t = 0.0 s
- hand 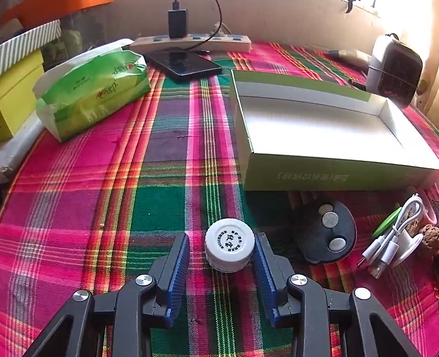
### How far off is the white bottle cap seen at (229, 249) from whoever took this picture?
about 10.9 centimetres

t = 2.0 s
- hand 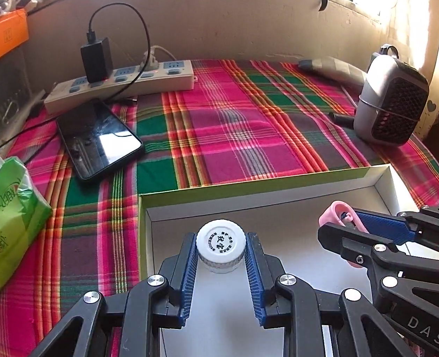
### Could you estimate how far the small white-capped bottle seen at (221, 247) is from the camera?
about 10.7 centimetres

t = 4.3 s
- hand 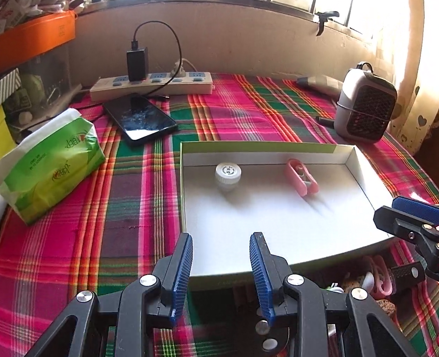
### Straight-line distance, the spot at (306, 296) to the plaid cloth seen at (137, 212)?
about 17.7 centimetres

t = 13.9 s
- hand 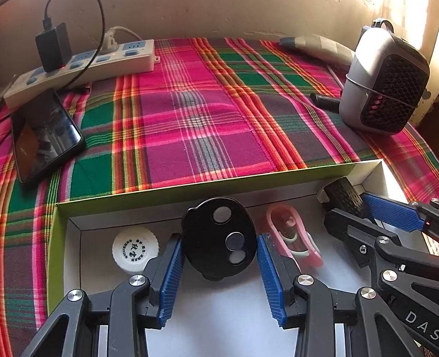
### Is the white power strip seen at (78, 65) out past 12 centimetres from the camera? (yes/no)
yes

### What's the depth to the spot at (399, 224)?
about 11.1 centimetres

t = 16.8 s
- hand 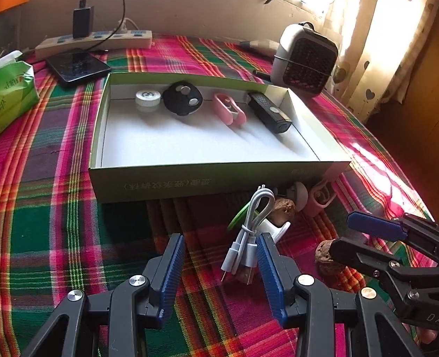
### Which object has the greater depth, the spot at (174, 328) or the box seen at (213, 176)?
the box seen at (213, 176)

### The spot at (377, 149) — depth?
about 35.9 centimetres

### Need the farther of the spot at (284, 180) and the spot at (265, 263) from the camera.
the spot at (284, 180)

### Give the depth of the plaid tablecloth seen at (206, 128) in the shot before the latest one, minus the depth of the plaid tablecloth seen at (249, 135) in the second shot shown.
-5.0 centimetres

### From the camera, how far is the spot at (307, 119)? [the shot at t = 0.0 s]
about 22.5 centimetres

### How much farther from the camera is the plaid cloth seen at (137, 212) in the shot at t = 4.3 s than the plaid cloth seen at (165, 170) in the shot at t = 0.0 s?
3.5 centimetres

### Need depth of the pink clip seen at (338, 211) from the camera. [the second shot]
about 13.1 centimetres

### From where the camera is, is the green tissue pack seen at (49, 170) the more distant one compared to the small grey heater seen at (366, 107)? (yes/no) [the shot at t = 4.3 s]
no

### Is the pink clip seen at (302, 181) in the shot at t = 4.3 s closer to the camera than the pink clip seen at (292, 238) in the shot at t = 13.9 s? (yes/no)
no

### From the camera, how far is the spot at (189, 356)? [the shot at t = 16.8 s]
about 9.1 centimetres

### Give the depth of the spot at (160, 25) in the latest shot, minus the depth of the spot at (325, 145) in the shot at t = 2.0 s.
21.5 centimetres

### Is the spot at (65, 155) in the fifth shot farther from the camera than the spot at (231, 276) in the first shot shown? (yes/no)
yes

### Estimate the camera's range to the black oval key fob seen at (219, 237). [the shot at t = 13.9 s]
about 11.2 centimetres

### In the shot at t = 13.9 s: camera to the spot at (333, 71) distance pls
about 33.6 centimetres

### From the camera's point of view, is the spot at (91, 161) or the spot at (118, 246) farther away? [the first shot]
the spot at (91, 161)

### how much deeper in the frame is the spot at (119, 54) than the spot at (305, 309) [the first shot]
about 15.5 centimetres

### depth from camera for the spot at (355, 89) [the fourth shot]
about 18.9 centimetres

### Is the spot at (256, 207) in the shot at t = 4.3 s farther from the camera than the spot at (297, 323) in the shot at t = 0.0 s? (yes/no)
yes

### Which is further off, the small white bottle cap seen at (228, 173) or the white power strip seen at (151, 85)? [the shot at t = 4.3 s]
the white power strip

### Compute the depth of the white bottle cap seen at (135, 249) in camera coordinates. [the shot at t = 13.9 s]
about 10.4 centimetres

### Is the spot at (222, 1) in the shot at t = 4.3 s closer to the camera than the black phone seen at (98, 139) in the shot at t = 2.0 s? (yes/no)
no

